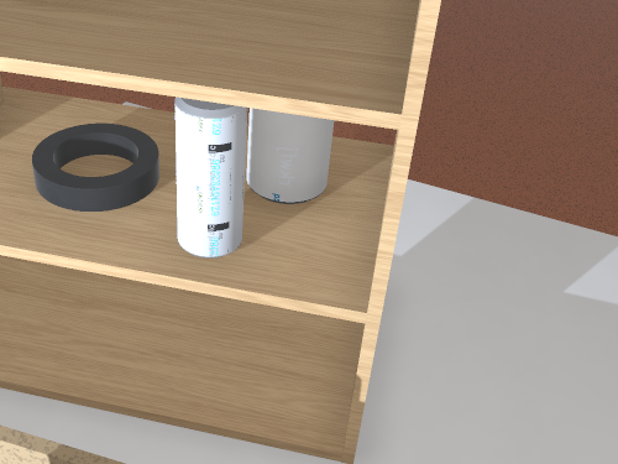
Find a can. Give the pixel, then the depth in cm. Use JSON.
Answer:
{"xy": [209, 176], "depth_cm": 56.7}

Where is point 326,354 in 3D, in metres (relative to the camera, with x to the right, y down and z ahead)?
(0.018, 0.122, 0.778)

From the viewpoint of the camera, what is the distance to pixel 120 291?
82.4 centimetres

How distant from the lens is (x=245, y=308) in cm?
82.0

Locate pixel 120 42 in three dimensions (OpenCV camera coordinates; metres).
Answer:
(-0.133, -0.134, 0.538)

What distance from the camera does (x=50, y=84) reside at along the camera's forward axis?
2775 mm

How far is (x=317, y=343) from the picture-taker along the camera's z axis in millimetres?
789

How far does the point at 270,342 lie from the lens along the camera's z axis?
784 mm

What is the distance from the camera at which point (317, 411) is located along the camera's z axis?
2.359 ft

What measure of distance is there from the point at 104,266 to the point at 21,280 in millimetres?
268

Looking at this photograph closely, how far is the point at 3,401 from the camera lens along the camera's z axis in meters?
0.705

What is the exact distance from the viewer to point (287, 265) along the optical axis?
2.035 feet
